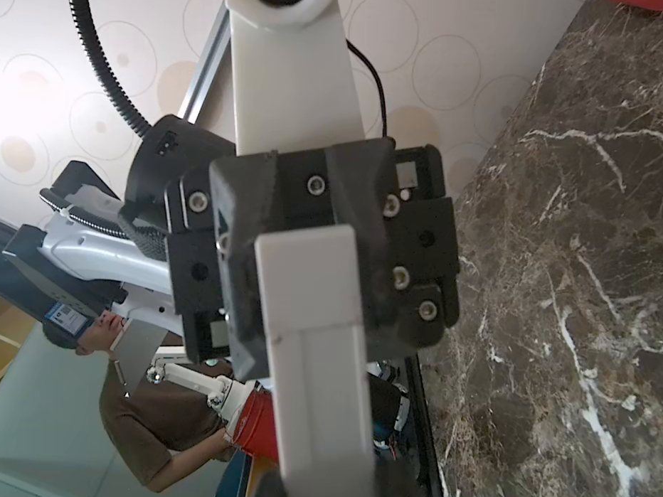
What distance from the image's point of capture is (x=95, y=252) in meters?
0.349

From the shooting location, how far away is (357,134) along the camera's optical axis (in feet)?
0.540

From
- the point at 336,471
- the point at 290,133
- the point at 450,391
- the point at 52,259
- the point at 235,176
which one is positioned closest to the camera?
the point at 336,471

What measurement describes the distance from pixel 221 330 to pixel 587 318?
30.5 cm

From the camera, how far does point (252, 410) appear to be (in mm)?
877

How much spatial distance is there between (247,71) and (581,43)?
0.547 metres

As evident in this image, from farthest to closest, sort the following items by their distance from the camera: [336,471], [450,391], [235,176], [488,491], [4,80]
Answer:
[4,80] > [450,391] > [488,491] > [235,176] > [336,471]

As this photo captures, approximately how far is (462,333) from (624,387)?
0.726 ft

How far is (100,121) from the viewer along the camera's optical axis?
0.767 meters

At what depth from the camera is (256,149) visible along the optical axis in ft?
0.546

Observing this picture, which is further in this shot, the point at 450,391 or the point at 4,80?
the point at 4,80

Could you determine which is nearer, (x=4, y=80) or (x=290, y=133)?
(x=290, y=133)

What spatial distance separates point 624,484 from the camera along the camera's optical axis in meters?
0.289

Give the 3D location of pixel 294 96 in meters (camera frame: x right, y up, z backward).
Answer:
(-0.013, 0.049, -0.163)

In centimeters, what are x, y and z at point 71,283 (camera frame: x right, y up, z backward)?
(-20.6, -2.5, -38.2)

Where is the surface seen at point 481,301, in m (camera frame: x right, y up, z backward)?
(0.163, -0.052, -0.525)

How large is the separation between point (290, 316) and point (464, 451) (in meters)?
0.409

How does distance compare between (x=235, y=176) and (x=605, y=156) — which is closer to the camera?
(x=235, y=176)

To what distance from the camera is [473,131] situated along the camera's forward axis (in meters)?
0.747

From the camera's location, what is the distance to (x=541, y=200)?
0.497 metres

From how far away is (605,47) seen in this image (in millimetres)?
508

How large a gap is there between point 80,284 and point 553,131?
50.0cm

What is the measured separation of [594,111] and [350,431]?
1.610 feet
